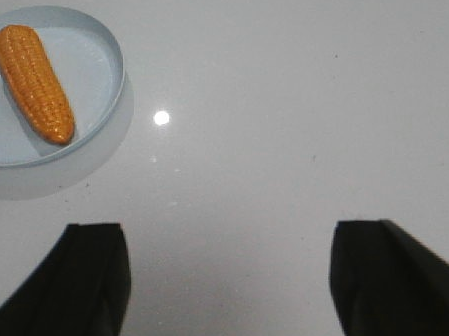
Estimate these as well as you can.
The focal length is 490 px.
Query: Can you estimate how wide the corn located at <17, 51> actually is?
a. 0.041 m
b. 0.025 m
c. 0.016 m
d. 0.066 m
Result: a.
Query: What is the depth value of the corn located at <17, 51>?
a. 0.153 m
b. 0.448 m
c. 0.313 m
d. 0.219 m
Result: b.
